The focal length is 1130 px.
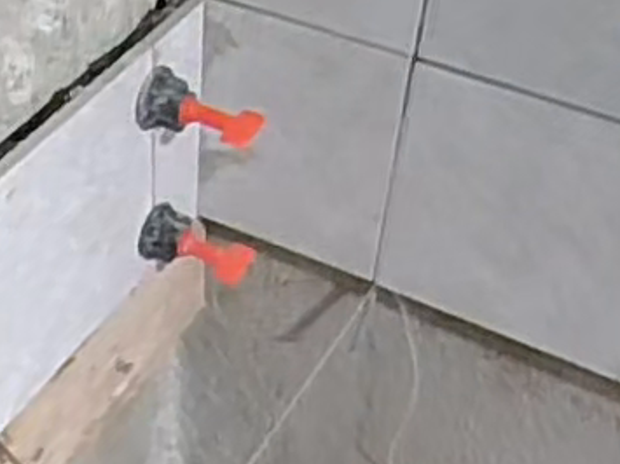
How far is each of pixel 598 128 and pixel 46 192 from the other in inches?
9.87

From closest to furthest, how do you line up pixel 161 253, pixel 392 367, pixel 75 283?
pixel 75 283 → pixel 161 253 → pixel 392 367

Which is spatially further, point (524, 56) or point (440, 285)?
point (440, 285)

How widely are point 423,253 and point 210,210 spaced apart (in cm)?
13.9

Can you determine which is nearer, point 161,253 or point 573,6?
point 573,6

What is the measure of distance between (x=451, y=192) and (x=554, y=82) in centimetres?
8.6

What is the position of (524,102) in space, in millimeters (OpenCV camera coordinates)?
(98, -60, 545)

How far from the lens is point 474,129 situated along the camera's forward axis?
566 mm

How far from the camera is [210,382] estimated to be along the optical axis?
826 mm

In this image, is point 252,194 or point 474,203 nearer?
point 474,203

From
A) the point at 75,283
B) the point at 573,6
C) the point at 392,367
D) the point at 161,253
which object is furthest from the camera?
the point at 392,367

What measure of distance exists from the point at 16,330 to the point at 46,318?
0.085 feet

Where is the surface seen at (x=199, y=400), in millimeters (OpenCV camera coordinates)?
(-83, 127, 840)

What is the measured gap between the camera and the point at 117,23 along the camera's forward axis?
57.2 centimetres

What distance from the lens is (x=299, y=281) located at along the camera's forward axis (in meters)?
0.718

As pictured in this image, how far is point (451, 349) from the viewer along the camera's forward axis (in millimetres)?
697

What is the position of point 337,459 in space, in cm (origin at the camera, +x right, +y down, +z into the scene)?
(1.9, 16.4, 81.3)

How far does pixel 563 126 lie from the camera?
1.777 feet

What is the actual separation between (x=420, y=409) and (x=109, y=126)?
0.300 meters

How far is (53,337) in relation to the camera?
1.863 feet

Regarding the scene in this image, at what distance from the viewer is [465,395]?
27.94 inches

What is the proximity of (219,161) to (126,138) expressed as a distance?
0.344 ft

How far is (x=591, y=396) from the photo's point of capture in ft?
2.182
